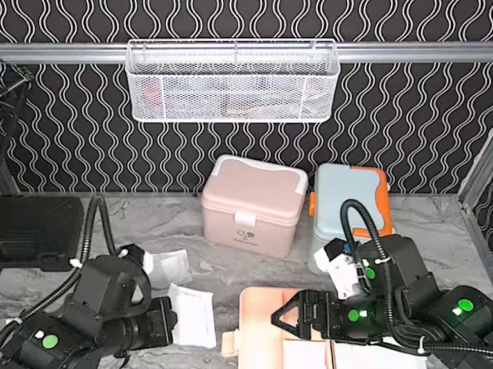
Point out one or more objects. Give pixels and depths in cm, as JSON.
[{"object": "black plastic tool case", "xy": [43, 231], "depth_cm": 109.2}]
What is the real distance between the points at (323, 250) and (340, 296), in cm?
7.7
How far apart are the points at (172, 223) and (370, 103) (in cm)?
53.4
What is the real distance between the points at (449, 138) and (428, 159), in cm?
7.4
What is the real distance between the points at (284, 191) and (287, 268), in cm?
17.9
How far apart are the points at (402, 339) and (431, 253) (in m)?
0.66
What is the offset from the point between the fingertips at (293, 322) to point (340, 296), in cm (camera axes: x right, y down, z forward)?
5.3, -4.8, -7.5
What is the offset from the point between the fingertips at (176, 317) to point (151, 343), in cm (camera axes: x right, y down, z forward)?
-2.5, 2.1, -9.8
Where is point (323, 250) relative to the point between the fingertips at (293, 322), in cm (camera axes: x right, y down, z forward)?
4.0, -11.1, -3.3
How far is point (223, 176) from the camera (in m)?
1.06
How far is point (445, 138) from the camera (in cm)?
113.2
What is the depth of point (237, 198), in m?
1.03
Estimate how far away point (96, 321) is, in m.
0.54
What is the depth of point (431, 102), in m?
1.07
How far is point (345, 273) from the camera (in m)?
0.68
